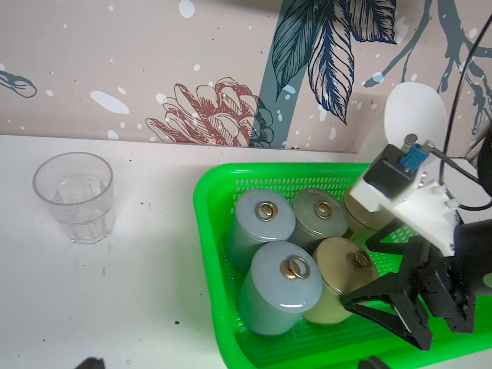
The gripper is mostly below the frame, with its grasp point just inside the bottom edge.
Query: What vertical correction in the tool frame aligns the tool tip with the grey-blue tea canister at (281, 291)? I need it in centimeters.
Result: 8.9 cm down
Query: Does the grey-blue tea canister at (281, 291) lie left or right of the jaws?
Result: right
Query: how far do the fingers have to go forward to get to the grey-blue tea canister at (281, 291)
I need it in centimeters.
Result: 13.6 cm
